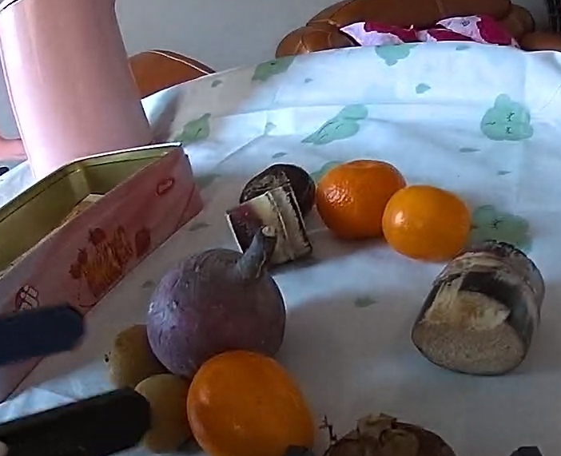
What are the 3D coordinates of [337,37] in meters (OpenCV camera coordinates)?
(0.257, -1.064, 2.573)

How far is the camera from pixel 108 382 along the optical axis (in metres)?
0.198

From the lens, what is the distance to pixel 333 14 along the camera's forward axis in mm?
2730

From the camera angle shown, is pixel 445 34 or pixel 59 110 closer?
pixel 59 110

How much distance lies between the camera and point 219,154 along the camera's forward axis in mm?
447

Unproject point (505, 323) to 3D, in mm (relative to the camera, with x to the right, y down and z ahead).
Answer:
(65, 27, 129)

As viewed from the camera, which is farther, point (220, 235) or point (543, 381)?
point (220, 235)

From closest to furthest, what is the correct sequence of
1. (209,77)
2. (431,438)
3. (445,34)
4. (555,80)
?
(431,438) → (555,80) → (209,77) → (445,34)

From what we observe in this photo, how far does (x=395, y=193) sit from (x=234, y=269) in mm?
96

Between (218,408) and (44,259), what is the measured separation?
155 mm

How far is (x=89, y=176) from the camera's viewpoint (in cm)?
41.1

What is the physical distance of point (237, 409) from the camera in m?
0.131

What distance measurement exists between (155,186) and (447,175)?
0.607 feet

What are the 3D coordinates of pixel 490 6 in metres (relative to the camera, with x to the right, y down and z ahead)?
(1.377, -1.688, 3.095)

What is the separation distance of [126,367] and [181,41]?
2.672m

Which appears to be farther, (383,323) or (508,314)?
(383,323)

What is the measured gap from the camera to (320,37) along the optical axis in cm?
258.4

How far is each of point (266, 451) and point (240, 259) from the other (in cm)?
6.5

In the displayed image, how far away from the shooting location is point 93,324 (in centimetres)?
24.7

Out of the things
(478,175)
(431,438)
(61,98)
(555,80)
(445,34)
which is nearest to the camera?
(431,438)

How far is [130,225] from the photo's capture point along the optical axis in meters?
0.289

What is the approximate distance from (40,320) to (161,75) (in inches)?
56.65

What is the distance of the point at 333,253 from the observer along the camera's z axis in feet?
0.802
